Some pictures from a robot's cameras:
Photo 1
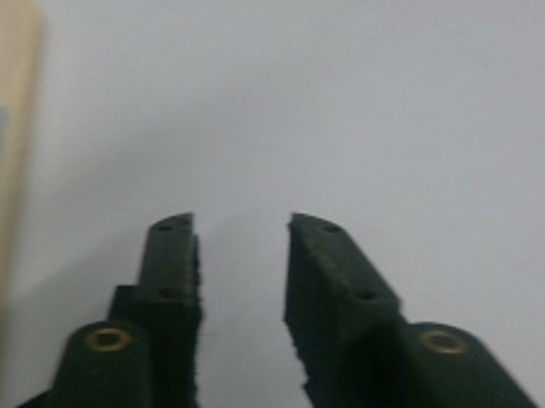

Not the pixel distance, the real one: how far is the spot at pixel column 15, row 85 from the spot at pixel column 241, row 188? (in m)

0.075 m

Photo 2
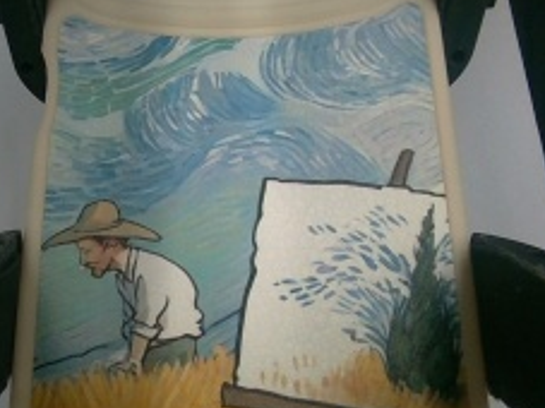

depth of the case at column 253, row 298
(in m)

0.083 m

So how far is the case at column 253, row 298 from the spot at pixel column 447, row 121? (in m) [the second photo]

0.046 m

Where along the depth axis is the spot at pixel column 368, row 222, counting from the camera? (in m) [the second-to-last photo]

0.166 m

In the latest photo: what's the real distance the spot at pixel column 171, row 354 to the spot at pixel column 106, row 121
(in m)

0.042 m

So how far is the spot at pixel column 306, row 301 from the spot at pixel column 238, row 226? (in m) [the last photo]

0.016 m

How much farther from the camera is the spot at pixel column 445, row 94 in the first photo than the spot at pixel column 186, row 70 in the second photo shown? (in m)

0.099 m

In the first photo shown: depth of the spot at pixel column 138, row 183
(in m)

0.156 m

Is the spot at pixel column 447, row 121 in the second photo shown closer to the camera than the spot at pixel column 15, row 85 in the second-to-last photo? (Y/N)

Y

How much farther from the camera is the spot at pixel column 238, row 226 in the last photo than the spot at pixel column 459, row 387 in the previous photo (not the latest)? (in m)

0.023 m

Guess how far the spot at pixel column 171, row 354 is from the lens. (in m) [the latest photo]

0.078 m

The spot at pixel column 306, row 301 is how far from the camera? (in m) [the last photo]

0.083 m

